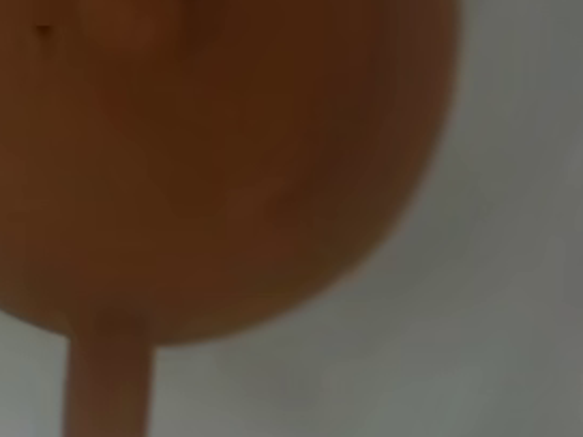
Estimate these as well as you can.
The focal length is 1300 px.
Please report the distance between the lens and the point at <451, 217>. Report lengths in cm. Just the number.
23.3

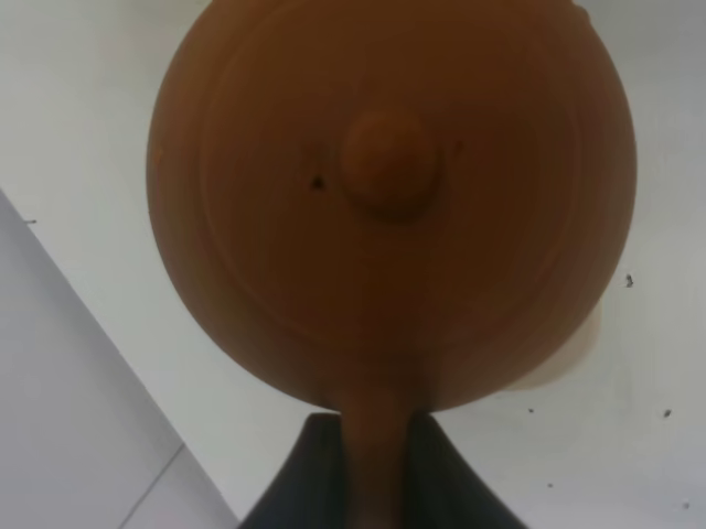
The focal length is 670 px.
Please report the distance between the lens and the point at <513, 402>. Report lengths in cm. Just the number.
31.3

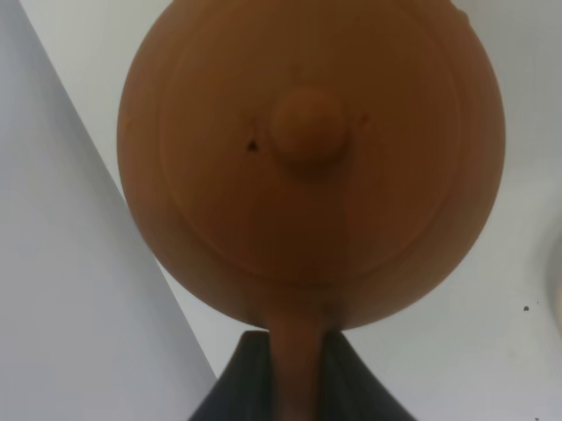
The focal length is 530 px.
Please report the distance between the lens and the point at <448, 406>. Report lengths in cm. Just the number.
24.8

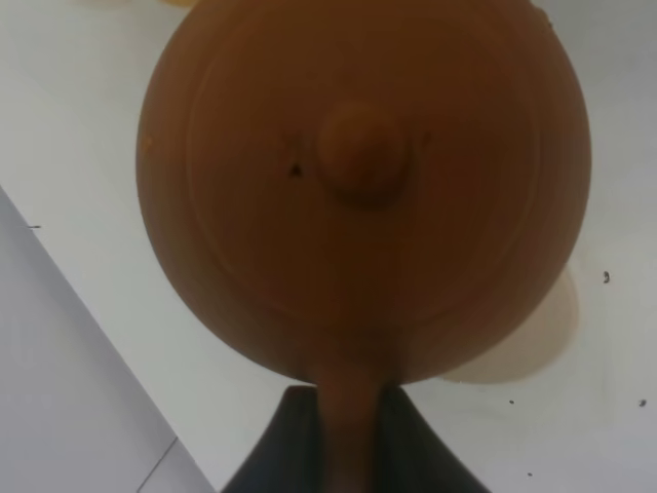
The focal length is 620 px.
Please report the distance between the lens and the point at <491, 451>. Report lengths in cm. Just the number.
33.2

